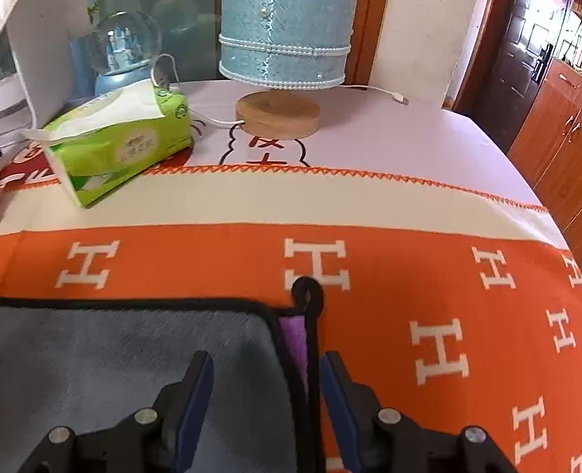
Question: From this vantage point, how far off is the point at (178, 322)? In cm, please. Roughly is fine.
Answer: 16 centimeters.

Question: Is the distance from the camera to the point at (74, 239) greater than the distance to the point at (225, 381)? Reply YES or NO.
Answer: YES.

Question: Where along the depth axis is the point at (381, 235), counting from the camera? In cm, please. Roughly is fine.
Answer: 24 centimeters.

